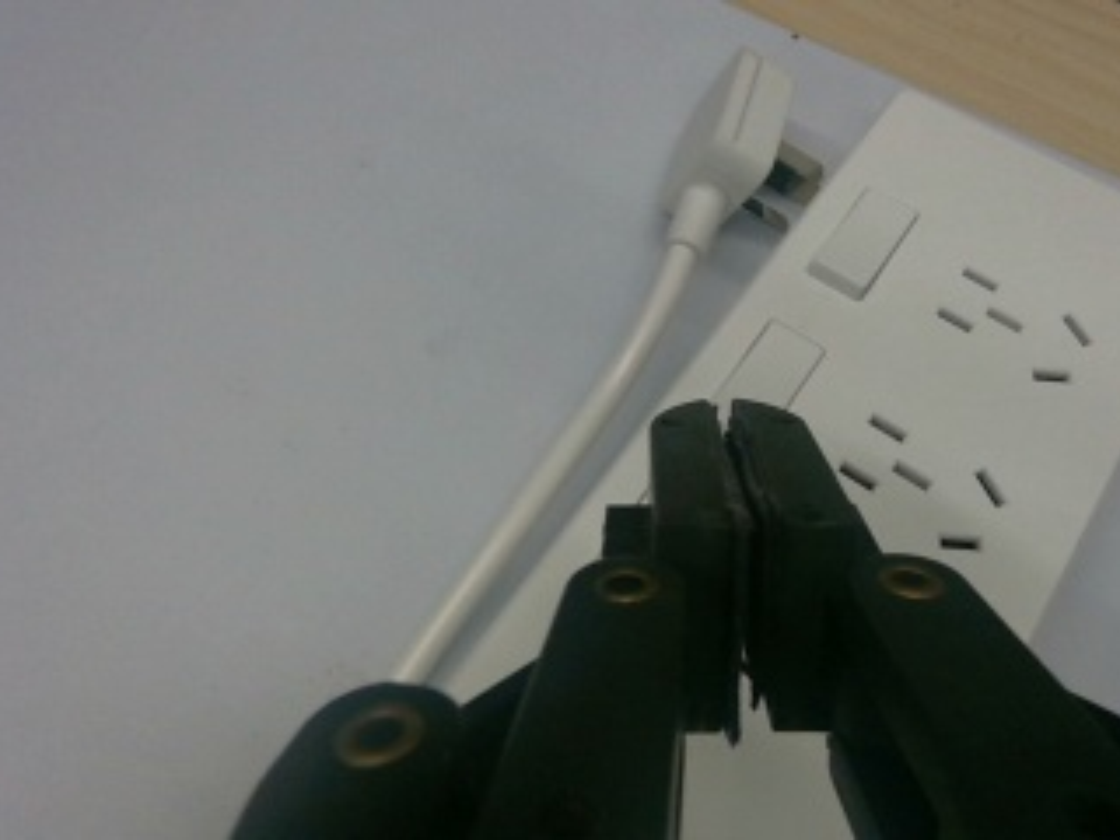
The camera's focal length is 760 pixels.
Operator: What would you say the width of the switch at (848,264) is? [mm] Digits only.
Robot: 13
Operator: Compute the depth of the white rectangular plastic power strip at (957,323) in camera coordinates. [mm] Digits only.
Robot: 163
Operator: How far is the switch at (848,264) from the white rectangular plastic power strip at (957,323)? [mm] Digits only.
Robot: 26
